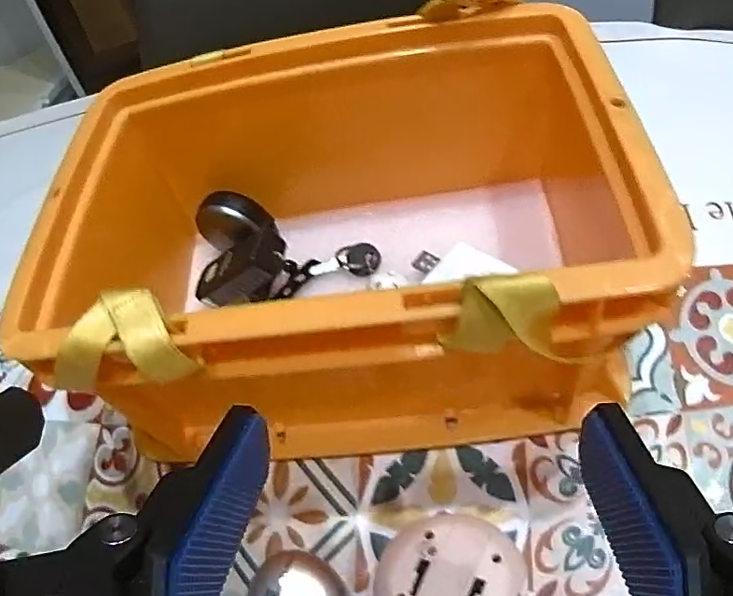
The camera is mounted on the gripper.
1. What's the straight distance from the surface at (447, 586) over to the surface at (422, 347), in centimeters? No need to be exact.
The Euclidean distance from the surface at (447, 586) to the surface at (422, 347) measures 12 cm.
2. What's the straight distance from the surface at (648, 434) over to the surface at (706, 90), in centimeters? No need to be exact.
The Euclidean distance from the surface at (648, 434) to the surface at (706, 90) measures 33 cm.
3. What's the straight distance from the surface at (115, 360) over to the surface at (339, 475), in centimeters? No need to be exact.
The Euclidean distance from the surface at (115, 360) to the surface at (339, 475) measures 14 cm.
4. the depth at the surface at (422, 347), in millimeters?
Seen from the camera, the surface at (422, 347) lies at a depth of 214 mm.
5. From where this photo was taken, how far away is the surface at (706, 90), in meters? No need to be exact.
From the viewpoint of this photo, the surface at (706, 90) is 0.42 m away.
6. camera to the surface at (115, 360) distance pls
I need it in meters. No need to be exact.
In camera coordinates, the surface at (115, 360) has a depth of 0.23 m.
